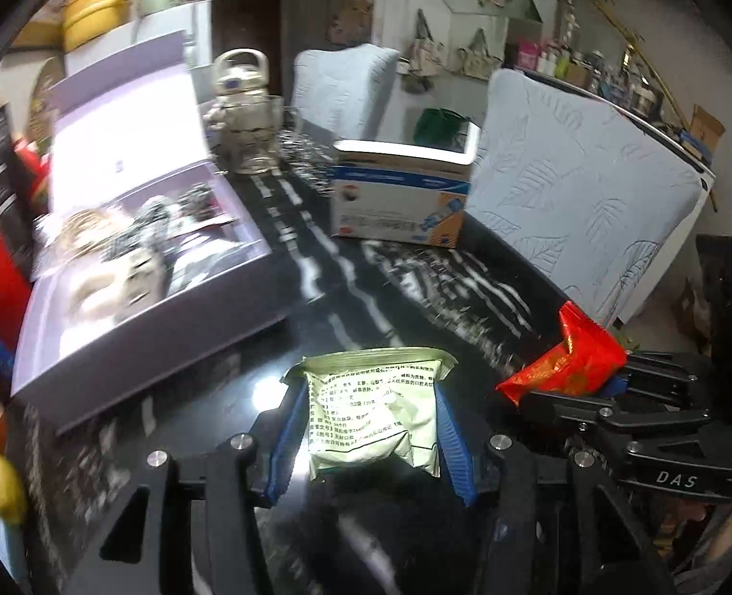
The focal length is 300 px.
I need the depth offset of the spot at x=514, y=230 relative to the spot at x=572, y=312, please. 34.2 cm
Checking: how far is the spot at x=499, y=87 from my camera right now? 42.5 cm
What's the camera depth reading for the spot at x=117, y=374? 13.7 cm
depth of the spot at x=502, y=439 7.4 cm
Camera-to-spot at x=175, y=277 range? 16.2 cm
how far apart the spot at x=566, y=379 and the spot at x=499, y=87 56.7 cm
How far does the spot at x=566, y=379 lie from the point of view of this shot? 12.2 cm
